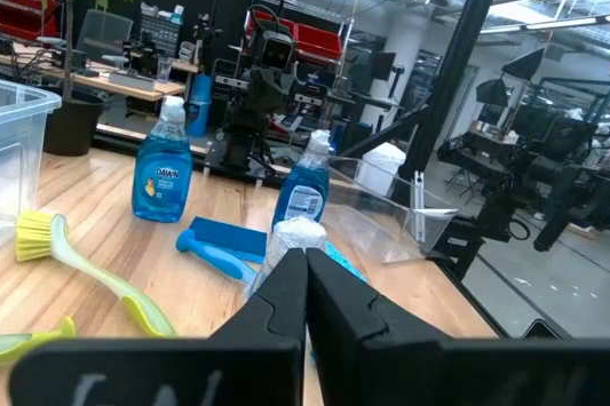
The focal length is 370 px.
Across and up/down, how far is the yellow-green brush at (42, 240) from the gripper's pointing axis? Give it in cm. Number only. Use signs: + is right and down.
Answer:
-23.6, 10.2
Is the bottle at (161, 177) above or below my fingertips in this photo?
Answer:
above
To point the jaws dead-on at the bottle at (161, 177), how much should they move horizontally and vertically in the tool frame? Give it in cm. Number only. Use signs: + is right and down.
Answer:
-15.7, 7.9
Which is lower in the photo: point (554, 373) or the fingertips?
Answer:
point (554, 373)
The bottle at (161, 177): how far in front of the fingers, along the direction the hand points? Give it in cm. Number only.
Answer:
37.2
